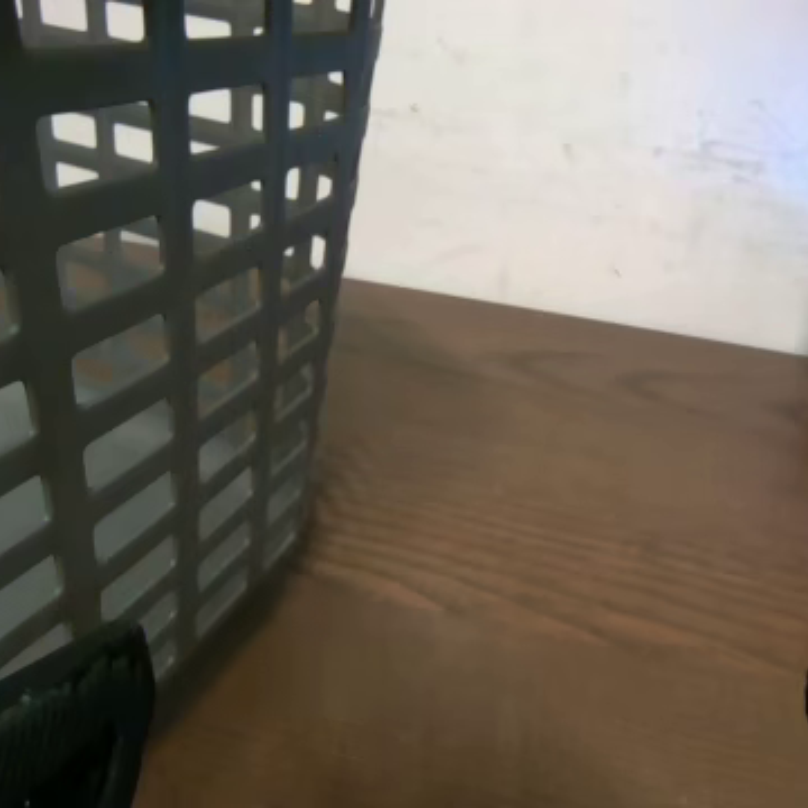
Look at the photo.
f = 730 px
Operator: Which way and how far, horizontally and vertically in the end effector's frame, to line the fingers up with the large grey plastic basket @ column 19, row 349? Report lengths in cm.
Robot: left 8.0 centimetres, then up 2.5 centimetres
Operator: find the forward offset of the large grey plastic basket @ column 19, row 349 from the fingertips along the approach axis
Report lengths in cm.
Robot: 4.7 centimetres
